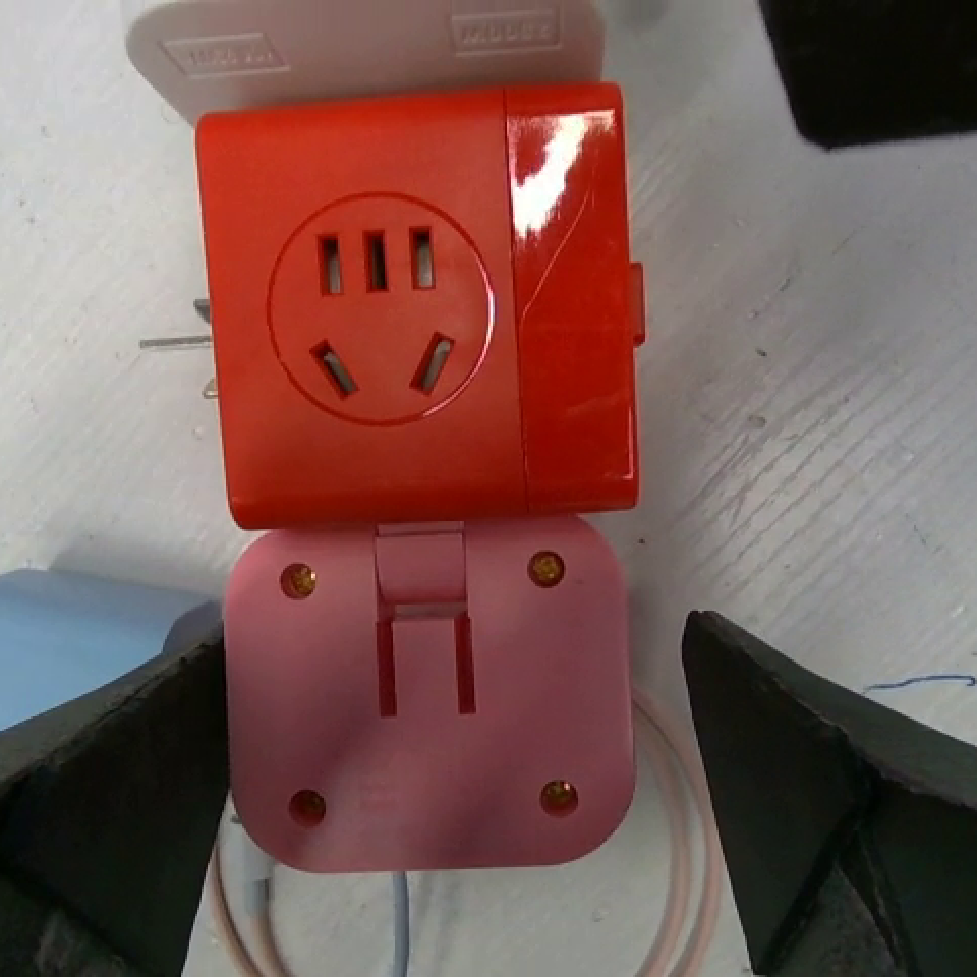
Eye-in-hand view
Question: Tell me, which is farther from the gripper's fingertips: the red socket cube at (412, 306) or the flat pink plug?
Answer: the red socket cube

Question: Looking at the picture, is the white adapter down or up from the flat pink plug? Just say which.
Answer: up

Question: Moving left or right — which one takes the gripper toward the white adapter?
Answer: left

